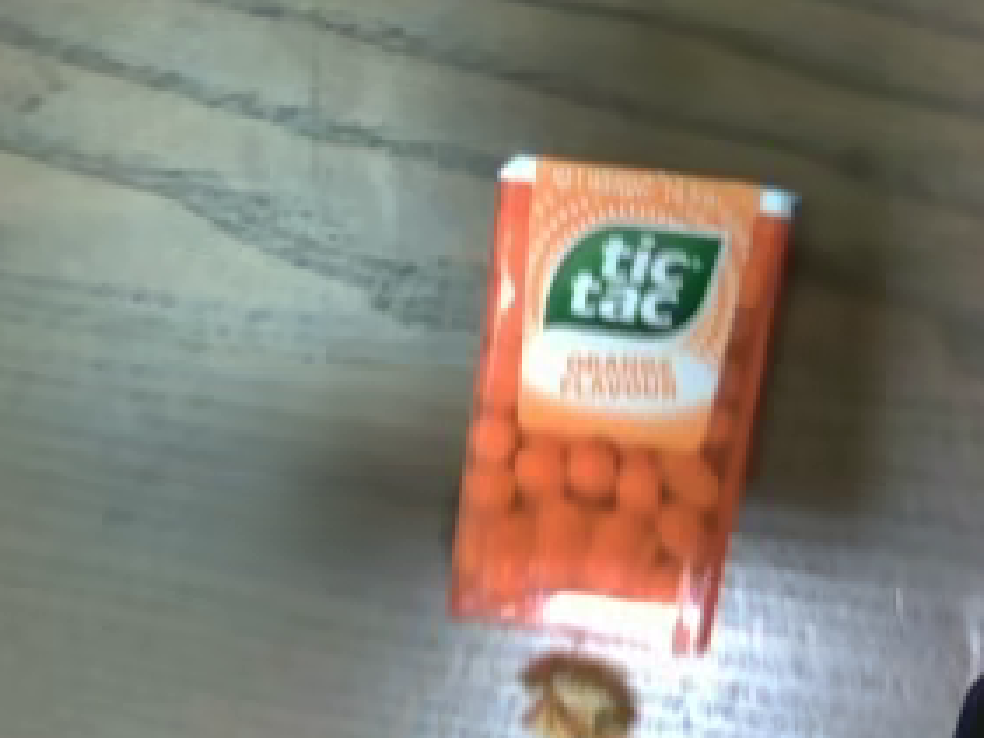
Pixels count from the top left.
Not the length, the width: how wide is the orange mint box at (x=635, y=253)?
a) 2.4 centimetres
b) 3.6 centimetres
b
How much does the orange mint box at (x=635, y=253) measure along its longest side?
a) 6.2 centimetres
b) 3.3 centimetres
a
